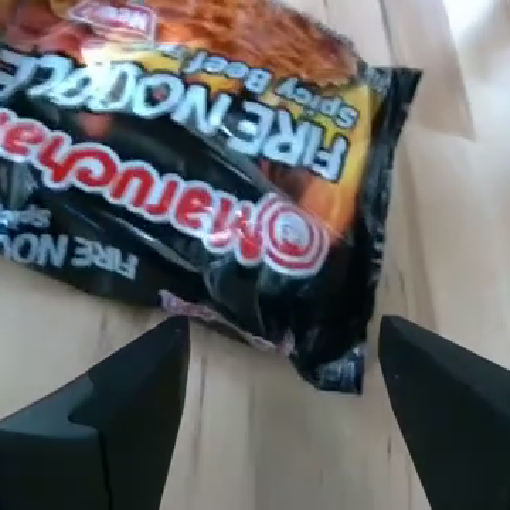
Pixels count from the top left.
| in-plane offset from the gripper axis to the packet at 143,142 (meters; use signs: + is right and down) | [-0.04, -0.04] |
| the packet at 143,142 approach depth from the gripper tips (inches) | 1 |
